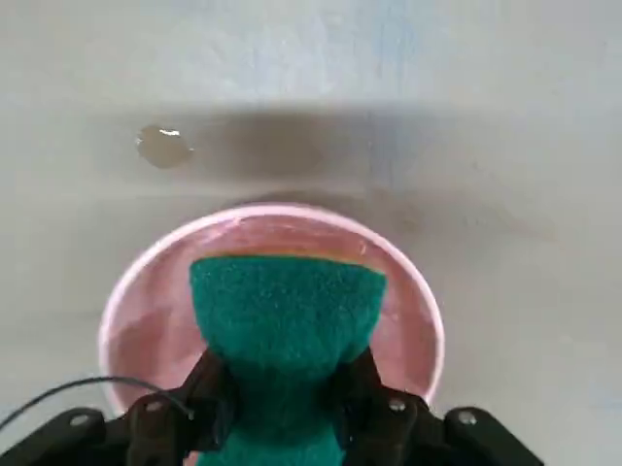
Input: How much farther from the camera is the surface at (415,164) than the green sponge at (287,316)?
(a) 9.2 centimeters (b) 5.6 centimeters
Output: b
Input: For the log: distance between the green sponge at (287,316) and the surface at (354,40)?
(a) 23.3 centimeters (b) 11.7 centimeters (c) 46.4 centimeters
Output: b
Input: the depth at the surface at (542,56)?
(a) 26.0 centimeters (b) 16.2 centimeters
Output: b
Input: what is distance of the surface at (386,149) to the camera
(a) 17.3 centimeters (b) 8.6 centimeters (c) 35.1 centimeters (d) 70.8 centimeters
Output: a
Input: For this image, determine the depth of the surface at (246,78).
(a) 16.0 centimeters (b) 7.3 centimeters (c) 23.8 centimeters (d) 10.8 centimeters
Output: a
